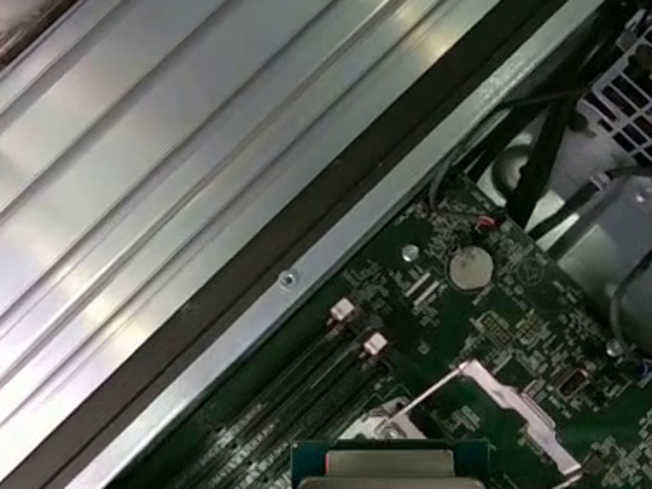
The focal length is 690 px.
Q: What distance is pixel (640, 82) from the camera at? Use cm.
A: Approximately 26.5 centimetres.
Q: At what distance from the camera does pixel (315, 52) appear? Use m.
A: Approximately 0.358 metres.
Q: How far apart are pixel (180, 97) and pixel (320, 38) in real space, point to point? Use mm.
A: Approximately 80 millimetres.
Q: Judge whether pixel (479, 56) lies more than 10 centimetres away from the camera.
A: Yes.
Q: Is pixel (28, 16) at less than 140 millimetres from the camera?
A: No.
